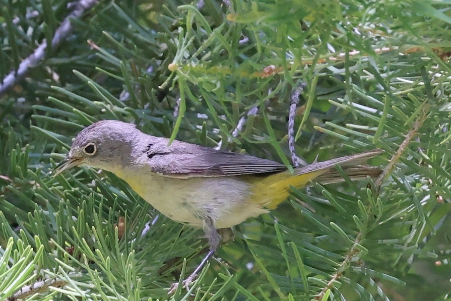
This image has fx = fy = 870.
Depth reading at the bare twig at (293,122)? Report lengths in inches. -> 11.4
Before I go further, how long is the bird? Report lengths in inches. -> 4.9
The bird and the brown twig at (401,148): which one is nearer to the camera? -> brown twig
